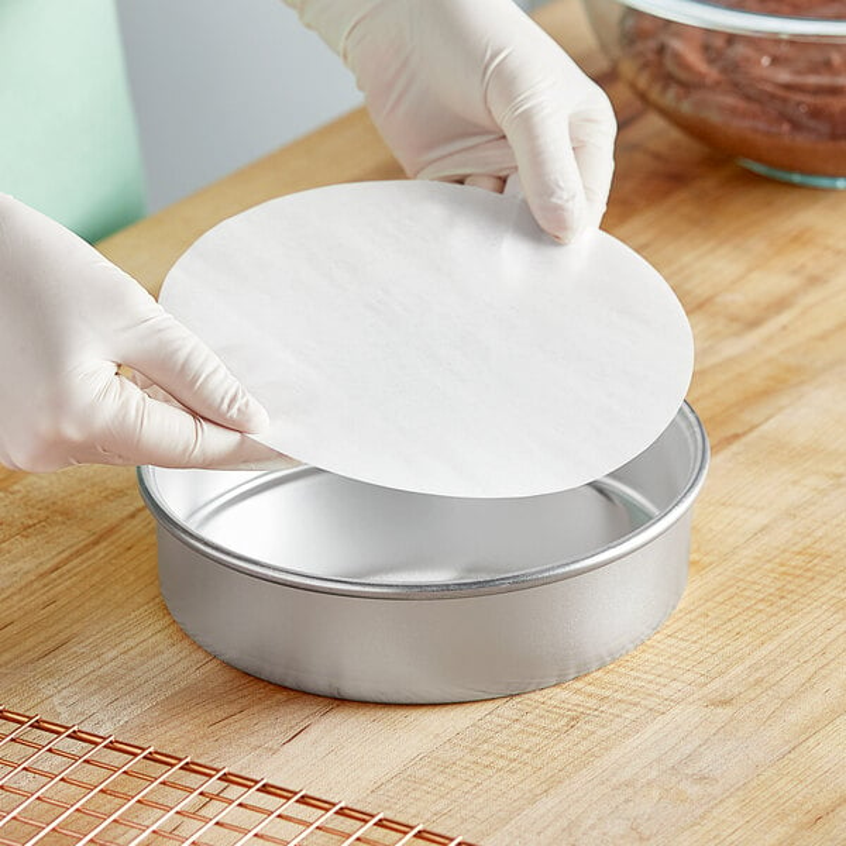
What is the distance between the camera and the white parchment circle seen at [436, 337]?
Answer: About 86.6 cm.
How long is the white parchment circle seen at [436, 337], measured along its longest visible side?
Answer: About 21.0 cm.
